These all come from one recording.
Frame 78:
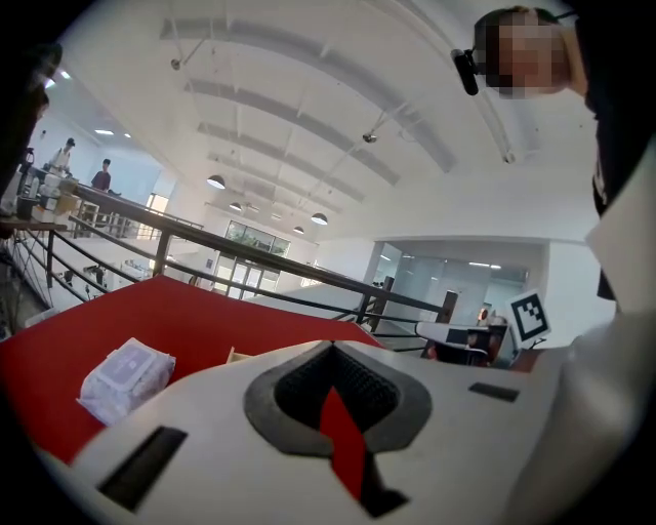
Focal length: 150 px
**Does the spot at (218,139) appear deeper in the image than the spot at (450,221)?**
Yes

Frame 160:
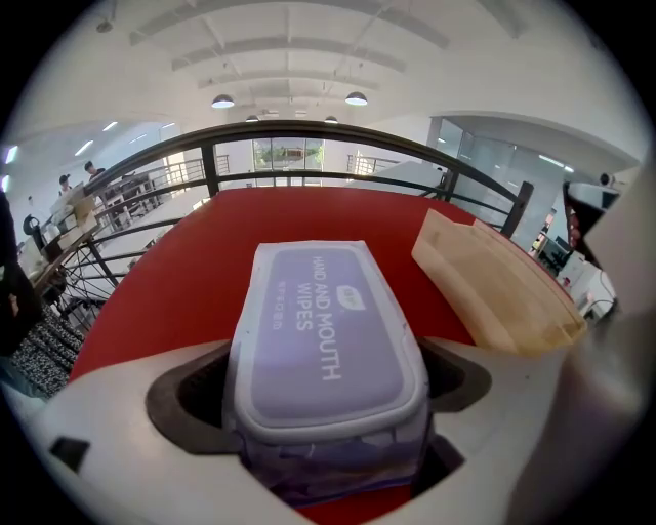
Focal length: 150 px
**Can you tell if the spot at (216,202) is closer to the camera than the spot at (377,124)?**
Yes

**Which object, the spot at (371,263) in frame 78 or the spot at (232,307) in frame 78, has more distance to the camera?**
Of the pair the spot at (371,263) in frame 78 and the spot at (232,307) in frame 78, the one farther out is the spot at (371,263) in frame 78.

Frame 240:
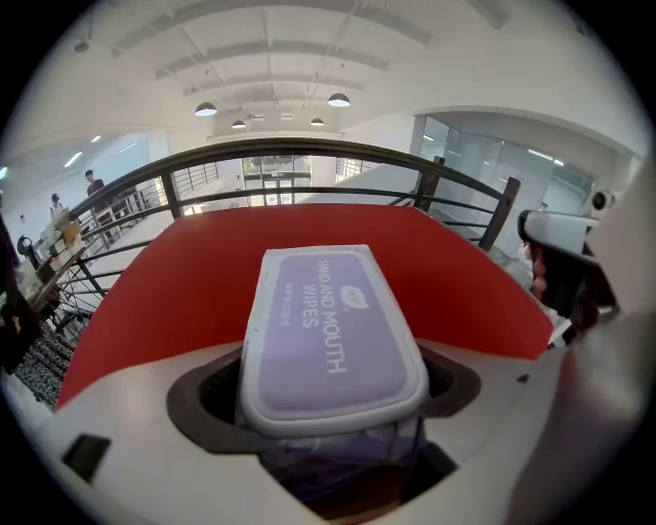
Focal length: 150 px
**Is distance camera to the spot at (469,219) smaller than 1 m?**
No

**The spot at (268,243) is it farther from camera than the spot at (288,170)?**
No

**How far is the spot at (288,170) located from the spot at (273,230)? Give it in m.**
As the crow flies, the spot at (288,170) to the spot at (273,230) is 7.60 m.

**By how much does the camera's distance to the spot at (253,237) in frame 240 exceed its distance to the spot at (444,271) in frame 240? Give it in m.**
The spot at (253,237) in frame 240 is farther from the camera than the spot at (444,271) in frame 240 by 0.06 m.

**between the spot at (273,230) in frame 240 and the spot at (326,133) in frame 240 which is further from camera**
From the camera's viewpoint, the farther of the spot at (273,230) in frame 240 and the spot at (326,133) in frame 240 is the spot at (326,133) in frame 240.

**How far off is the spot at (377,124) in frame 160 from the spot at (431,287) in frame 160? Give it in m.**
The spot at (431,287) in frame 160 and the spot at (377,124) in frame 160 sit about 5.99 m from each other.

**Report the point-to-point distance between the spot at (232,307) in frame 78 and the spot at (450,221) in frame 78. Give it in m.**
The distance separating the spot at (232,307) in frame 78 and the spot at (450,221) in frame 78 is roughly 3.13 m.

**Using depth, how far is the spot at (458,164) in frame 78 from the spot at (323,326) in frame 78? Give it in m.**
Taking depth into account, the spot at (458,164) in frame 78 and the spot at (323,326) in frame 78 are 3.65 m apart.

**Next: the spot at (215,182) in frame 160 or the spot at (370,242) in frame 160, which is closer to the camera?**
Of the spot at (215,182) in frame 160 and the spot at (370,242) in frame 160, the lower depth value goes to the spot at (370,242) in frame 160.

